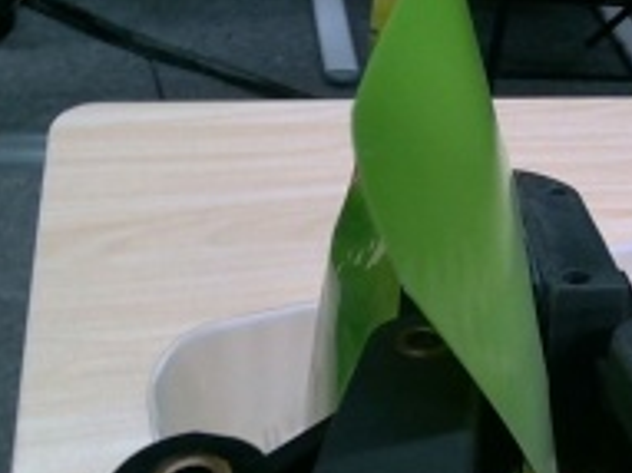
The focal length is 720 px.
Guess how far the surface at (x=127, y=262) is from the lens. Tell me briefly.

About 38.8 cm from the camera.

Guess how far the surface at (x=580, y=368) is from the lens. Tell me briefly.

About 8.1 cm from the camera.

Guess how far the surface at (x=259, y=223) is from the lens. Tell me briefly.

About 41.1 cm from the camera.

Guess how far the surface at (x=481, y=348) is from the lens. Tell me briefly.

About 6.7 cm from the camera.

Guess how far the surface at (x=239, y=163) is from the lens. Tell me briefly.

About 44.1 cm from the camera.

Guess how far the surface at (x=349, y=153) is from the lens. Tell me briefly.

About 45.3 cm from the camera.

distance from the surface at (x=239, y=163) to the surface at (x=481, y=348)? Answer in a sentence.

That's roughly 38.2 cm.

